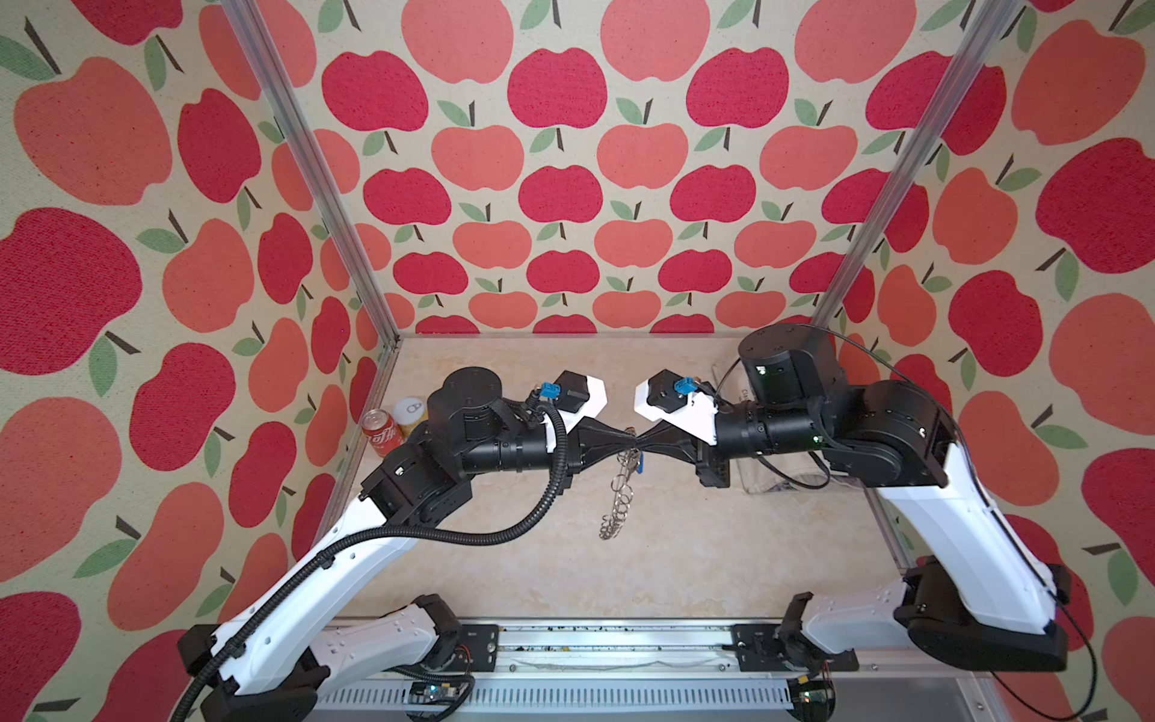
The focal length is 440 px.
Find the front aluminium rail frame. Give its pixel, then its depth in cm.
(542, 671), 73.5 cm
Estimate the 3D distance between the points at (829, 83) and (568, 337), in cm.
79.7
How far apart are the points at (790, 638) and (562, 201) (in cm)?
92.9
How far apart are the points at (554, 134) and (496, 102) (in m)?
0.124
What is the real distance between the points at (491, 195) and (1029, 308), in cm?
97.1
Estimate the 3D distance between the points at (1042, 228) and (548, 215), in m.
0.854
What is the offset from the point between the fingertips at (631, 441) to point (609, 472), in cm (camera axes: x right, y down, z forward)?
-2.7, 3.7, 0.0
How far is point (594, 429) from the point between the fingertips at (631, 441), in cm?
5.5
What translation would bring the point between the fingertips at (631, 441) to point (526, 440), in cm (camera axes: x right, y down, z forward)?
-12.0, -0.8, -4.7
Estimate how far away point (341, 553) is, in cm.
40.4
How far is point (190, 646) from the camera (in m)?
0.390
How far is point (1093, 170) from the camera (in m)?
0.578
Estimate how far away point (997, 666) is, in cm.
40.8
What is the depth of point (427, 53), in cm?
78.6
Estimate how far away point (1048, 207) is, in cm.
63.6
